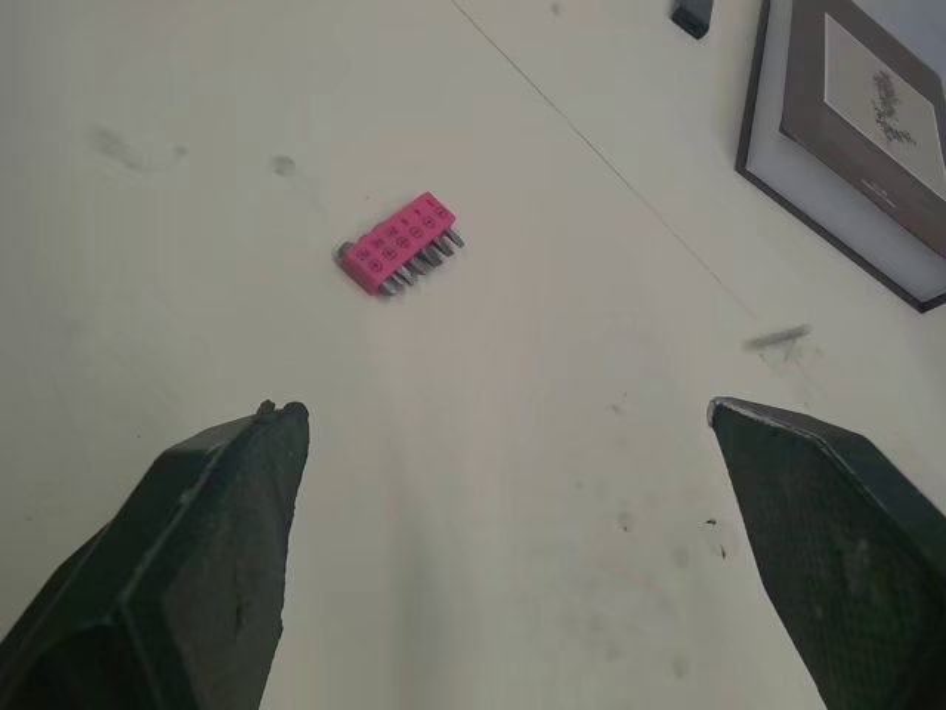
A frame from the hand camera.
> the depth at the pink bit holder at (408, 244)? A rough figure will do. Tell me briefly.
8 inches.
